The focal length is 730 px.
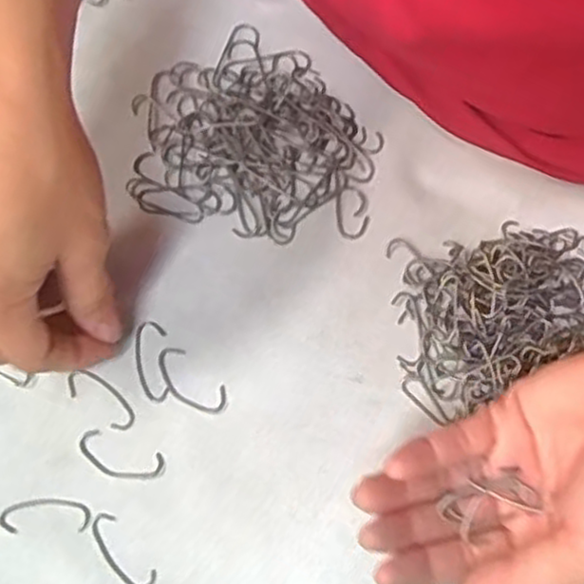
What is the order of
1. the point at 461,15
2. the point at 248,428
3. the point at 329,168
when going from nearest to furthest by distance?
the point at 461,15 < the point at 248,428 < the point at 329,168

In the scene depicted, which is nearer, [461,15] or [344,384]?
[461,15]

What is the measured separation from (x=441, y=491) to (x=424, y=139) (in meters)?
0.176

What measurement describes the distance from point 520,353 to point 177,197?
0.180 m

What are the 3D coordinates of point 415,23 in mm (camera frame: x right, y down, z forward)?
(48, -105, 283)

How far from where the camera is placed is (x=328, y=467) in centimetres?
32.4

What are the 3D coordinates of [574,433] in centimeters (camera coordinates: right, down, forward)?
(10.4, 5.2, 26.5)

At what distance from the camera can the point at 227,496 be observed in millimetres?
322

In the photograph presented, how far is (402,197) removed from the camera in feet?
1.172

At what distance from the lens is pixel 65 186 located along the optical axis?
0.872 feet

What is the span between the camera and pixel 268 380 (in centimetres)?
33.5

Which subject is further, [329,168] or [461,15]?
[329,168]

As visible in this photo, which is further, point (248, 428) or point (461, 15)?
point (248, 428)

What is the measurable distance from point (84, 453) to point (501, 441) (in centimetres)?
18.0

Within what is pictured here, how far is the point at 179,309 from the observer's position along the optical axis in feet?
1.135

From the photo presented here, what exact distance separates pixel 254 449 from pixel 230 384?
31 mm

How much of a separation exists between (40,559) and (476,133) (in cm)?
27.8

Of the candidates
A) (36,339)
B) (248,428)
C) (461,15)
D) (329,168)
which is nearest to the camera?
(461,15)

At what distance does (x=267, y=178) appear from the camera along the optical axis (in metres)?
0.362

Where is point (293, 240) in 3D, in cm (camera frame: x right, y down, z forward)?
(0.1, -2.5, 35.5)

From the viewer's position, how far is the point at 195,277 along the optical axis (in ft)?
1.150

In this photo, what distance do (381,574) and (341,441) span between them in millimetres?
71

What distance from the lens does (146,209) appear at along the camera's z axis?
361mm
